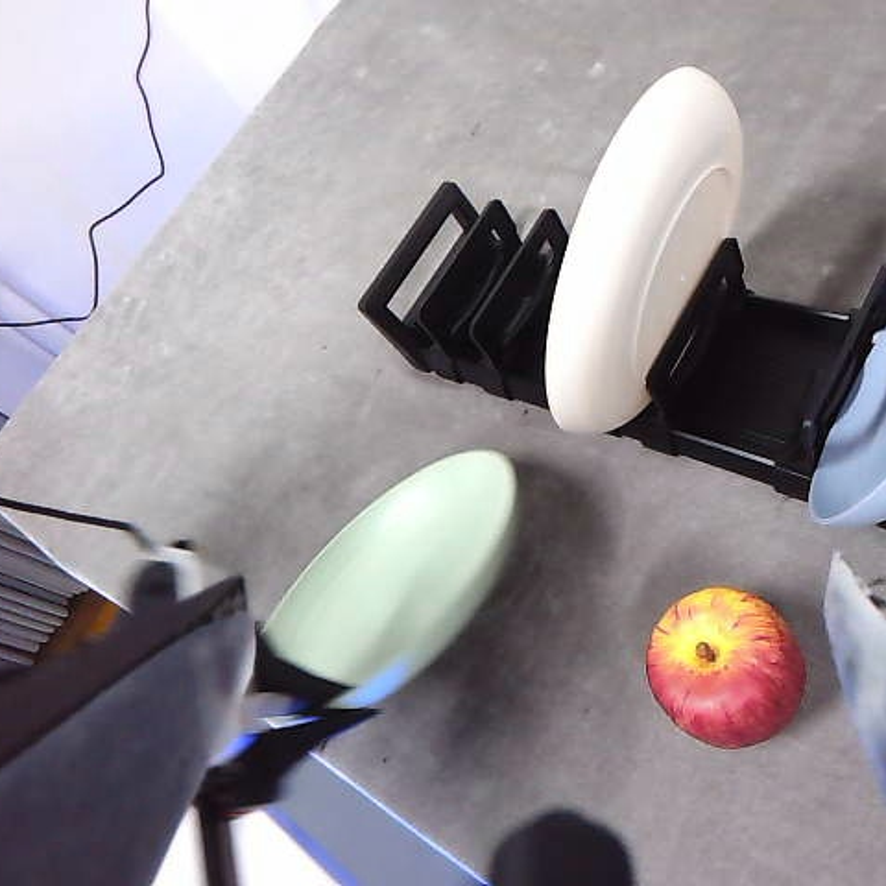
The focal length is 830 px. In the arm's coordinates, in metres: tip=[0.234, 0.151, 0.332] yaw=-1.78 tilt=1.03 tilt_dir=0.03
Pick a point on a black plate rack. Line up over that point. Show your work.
Black plate rack: pixel (752, 373)
Where the gripper would land: (796, 882)
Gap right in the image ≈ 0.021 m (measured in the arm's xy plane; from this camera angle, the point appears left of the landing spot)
Gap up in the image ≈ 0.276 m
Image right, in the arm's axes = (cos(yaw), sin(yaw)) = (cos(-1.78), sin(-1.78)) = (-0.208, -0.978)
Image up, in the arm's axes = (-sin(yaw), cos(yaw)) = (0.978, -0.208)
Move = gap right × image right + gap up × image up = 0.021 × (-0.208, -0.978) + 0.276 × (0.978, -0.208) = (0.266, -0.078) m
Goal = tip + move = (0.234, 0.151) + (0.266, -0.078) = (0.500, 0.073) m
Distance to move = √(0.266² + (-0.078)²) = 0.277 m
Lined up already (within 0.02 m)? 0.277 ≥ 0.02, so no
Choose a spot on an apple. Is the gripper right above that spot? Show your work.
Apple: pixel (724, 669)
Where the gripper would land: (796, 882)
Gap right in the image ≈ -0.011 m
Gap up in the image ≈ 0.077 m
Image right, in the arm's axes = (cos(yaw), sin(yaw)) = (cos(-1.78), sin(-1.78)) = (-0.208, -0.978)
Image up, in the arm's axes = (-sin(yaw), cos(yaw)) = (0.978, -0.208)
Move = gap right × image right + gap up × image up = -0.011 × (-0.208, -0.978) + 0.077 × (0.978, -0.208) = (0.078, -0.005) m
Goal = tip + move = (0.234, 0.151) + (0.078, -0.005) = (0.312, 0.146) m
Distance to move = √(0.078² + (-0.005)²) = 0.078 m
Lined up (within 0.02 m)? 0.078 ≥ 0.02, so no
